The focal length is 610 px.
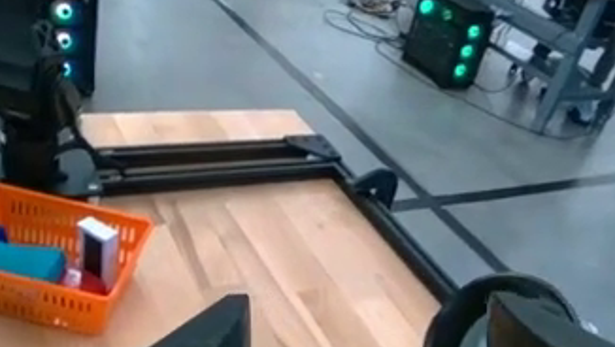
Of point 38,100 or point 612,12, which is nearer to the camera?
point 38,100

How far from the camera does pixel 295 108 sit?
300.0 centimetres

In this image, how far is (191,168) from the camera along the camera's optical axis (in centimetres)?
73.7

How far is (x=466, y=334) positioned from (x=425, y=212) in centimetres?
203.8

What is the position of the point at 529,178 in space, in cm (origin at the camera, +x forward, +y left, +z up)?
(292.1, -106.2, -2.5)

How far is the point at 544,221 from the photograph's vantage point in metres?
2.594

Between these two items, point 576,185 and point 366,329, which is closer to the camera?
point 366,329

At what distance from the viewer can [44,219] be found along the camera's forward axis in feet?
1.862

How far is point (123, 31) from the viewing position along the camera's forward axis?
330.5 cm

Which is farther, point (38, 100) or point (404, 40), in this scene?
point (404, 40)

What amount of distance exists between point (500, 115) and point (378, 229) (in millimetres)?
2977

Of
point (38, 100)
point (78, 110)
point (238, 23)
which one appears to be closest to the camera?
point (38, 100)

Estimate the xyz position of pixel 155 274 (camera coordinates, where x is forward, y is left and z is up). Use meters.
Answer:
(0.587, 0.146, -0.097)

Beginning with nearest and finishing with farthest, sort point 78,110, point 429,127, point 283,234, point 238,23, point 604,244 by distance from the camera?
point 78,110 < point 283,234 < point 604,244 < point 429,127 < point 238,23

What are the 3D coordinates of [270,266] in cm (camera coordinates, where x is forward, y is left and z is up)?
(63.2, 3.8, -9.7)

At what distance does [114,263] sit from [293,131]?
39.9 cm

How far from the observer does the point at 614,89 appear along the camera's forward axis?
354.2cm

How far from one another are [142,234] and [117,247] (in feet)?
0.087

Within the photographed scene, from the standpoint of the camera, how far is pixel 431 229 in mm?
2333

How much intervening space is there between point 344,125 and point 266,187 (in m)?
2.228

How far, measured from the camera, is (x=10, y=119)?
0.595 m

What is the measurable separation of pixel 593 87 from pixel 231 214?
332.6cm

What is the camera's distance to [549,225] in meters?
2.571
